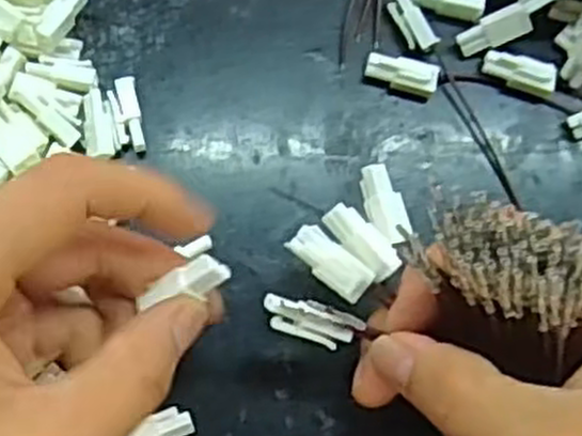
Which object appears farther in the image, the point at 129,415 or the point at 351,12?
the point at 351,12

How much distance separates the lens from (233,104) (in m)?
0.295

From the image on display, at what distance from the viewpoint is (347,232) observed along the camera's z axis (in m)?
0.249

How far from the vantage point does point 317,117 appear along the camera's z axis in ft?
0.976

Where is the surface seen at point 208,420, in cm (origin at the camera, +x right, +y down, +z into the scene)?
(-2.6, 6.4, 26.9)

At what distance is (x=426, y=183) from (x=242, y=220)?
0.217 feet

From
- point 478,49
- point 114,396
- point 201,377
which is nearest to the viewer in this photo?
point 114,396

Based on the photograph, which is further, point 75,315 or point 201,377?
point 201,377

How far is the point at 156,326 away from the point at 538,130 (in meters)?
0.168

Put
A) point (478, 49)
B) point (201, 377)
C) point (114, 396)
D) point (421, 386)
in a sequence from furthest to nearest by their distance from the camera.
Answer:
point (478, 49)
point (201, 377)
point (421, 386)
point (114, 396)

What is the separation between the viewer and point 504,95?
0.312m

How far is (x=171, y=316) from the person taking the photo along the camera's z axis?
0.211 m

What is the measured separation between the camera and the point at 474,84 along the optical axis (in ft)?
1.022

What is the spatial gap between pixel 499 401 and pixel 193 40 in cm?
16.2

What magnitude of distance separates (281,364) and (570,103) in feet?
0.463

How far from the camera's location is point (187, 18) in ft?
0.985

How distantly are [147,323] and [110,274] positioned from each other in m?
0.021

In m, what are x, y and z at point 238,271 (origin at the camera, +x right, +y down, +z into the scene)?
(-0.018, 0.018, 0.281)

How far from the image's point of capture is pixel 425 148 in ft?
0.986

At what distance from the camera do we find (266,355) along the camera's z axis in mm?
276

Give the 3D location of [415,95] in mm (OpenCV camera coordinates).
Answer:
(45, -44, 304)

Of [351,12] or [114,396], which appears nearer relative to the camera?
[114,396]
